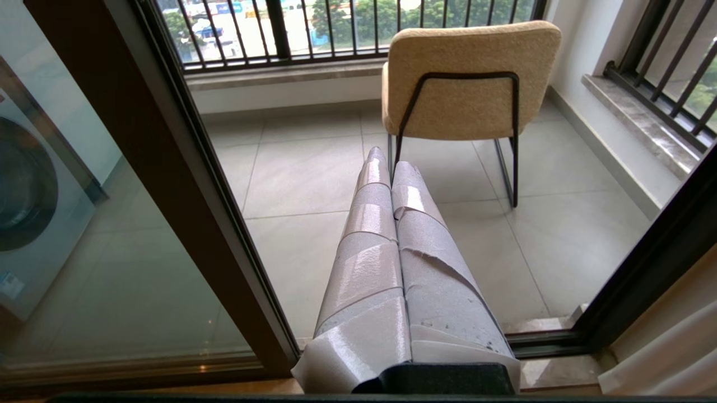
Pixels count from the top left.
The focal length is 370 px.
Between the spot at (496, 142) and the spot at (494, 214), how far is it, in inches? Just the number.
20.0
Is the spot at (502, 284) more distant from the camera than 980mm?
yes
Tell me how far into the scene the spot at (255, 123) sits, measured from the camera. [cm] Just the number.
210.3
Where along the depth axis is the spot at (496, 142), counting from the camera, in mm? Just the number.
1877
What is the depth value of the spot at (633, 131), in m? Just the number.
1.495
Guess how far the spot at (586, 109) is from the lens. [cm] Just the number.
187.3
